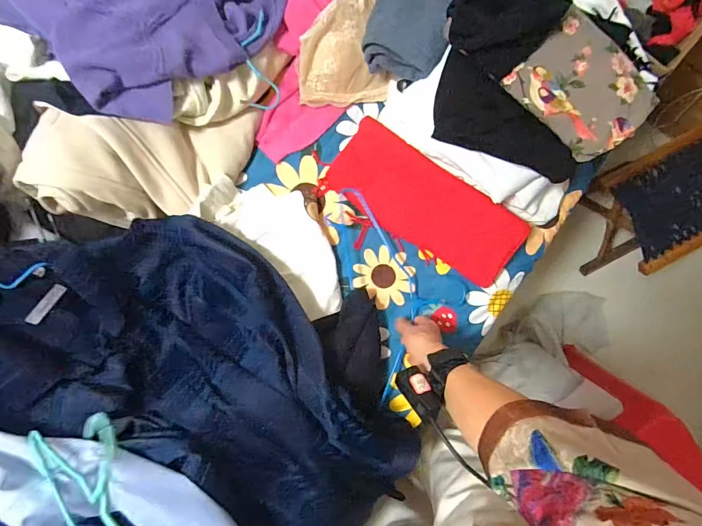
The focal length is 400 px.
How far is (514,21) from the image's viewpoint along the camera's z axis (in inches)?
18.39

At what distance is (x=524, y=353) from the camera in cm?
111.1

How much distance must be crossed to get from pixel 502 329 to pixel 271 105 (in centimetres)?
90.8

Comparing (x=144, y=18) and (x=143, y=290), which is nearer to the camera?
(x=144, y=18)

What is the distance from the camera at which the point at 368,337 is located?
24.88 inches

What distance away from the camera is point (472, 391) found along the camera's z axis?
0.436 m

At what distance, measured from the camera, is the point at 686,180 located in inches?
34.99

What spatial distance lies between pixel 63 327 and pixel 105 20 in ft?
1.357

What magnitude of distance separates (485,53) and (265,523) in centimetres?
72.8

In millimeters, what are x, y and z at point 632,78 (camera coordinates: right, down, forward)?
(349, -229, 450)

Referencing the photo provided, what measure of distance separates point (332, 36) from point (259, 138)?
0.669 feet

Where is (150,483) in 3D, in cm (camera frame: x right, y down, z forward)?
(-24.6, 27.7, 53.0)

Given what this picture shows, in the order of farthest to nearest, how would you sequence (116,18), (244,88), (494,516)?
(244,88) → (116,18) → (494,516)

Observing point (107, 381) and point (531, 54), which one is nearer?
point (531, 54)

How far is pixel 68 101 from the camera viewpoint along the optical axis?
56.8 centimetres

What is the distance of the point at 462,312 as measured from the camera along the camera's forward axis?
2.216 ft

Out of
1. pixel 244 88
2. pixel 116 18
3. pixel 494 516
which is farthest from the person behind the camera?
pixel 244 88

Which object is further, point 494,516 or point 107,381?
point 107,381

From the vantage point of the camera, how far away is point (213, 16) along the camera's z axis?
1.968 feet

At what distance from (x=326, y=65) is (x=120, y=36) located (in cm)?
28.4

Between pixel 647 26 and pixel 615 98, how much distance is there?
0.946ft

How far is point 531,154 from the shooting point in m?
0.547

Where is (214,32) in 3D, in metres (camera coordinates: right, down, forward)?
(-0.191, -0.333, 0.600)
